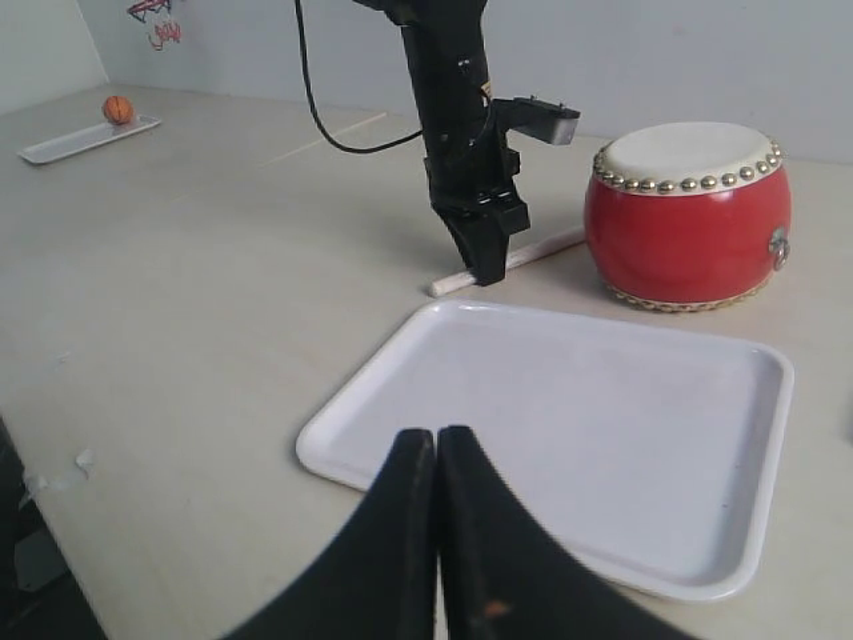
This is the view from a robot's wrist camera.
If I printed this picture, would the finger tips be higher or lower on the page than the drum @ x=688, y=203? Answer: Lower
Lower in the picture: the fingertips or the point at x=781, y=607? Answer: The point at x=781, y=607
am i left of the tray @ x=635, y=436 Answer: Yep
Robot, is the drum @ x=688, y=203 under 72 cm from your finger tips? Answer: Yep
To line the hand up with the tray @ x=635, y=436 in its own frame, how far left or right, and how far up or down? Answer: Right: 12.3 cm / down: 13.7 cm
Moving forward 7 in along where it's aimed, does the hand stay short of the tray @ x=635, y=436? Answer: Yep
